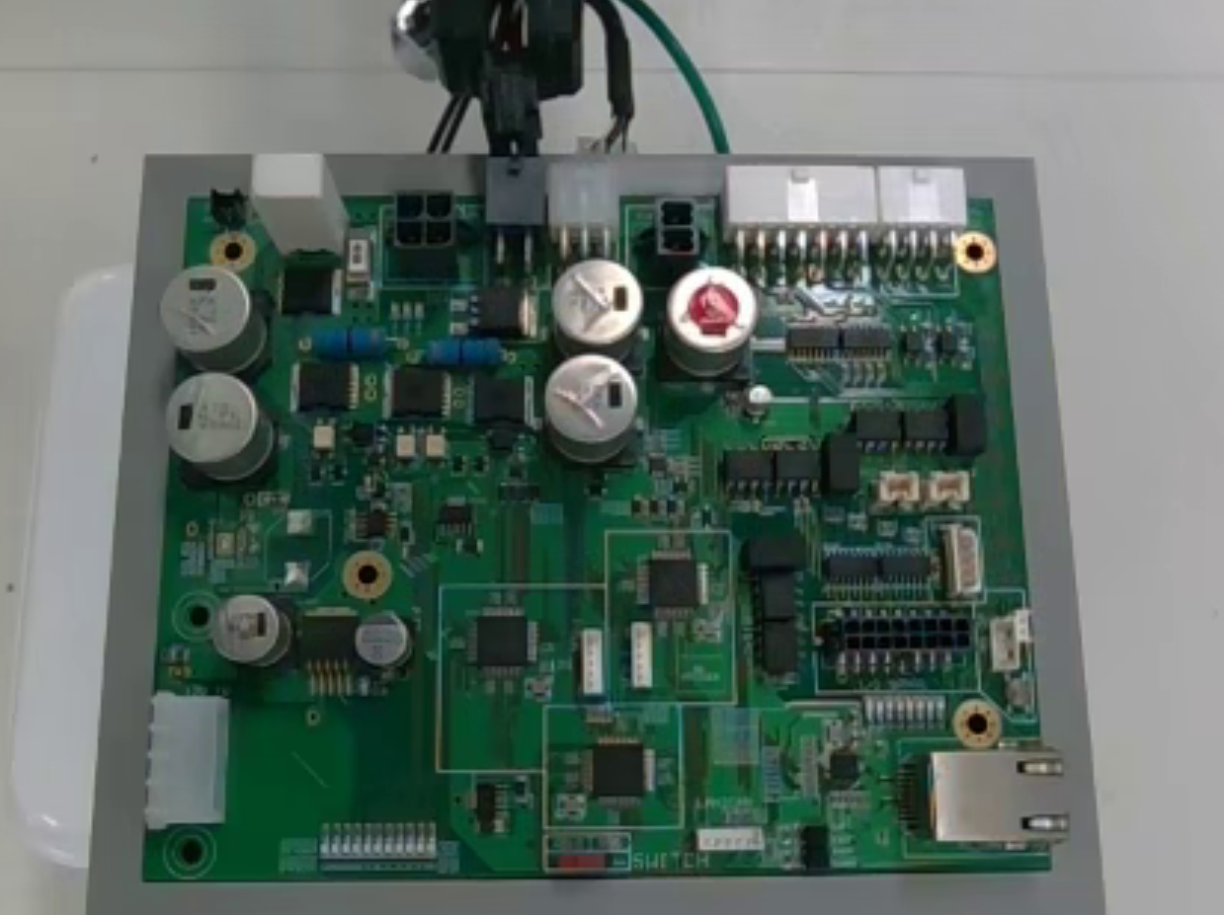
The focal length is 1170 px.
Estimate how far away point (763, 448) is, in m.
0.230
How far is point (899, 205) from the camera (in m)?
0.235
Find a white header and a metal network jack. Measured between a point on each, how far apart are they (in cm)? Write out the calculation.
White header: pixel (188, 756), depth ≈ 21.1 cm
Metal network jack: pixel (994, 798), depth ≈ 20.5 cm
Difference across the image ≈ 14.4 cm
Depth difference = 21.1 - 20.5 = 0.6 cm
Straight-line distance = √(difference across the image² + depth difference²) = √(14.4² + 0.6²) = 14.4 cm
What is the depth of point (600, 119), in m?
0.415
